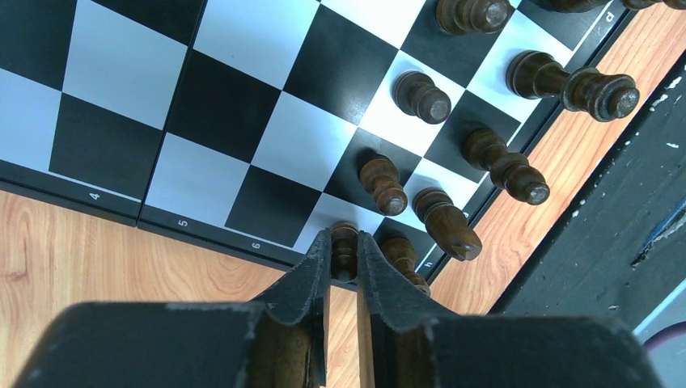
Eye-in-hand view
Let me know the depth of the spot at (371, 152).
A) 587 millimeters B) 290 millimeters C) 143 millimeters D) 1190 millimeters
C

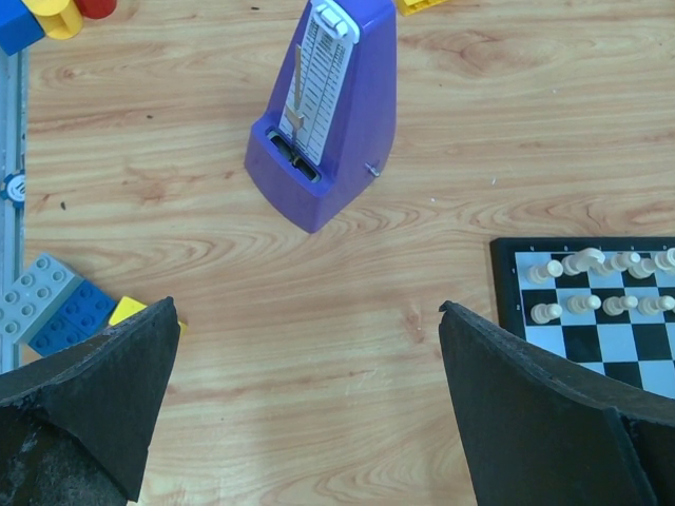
Let me know the depth of the spot at (323, 485).
A) 353 millimeters B) 571 millimeters C) 923 millimeters
A

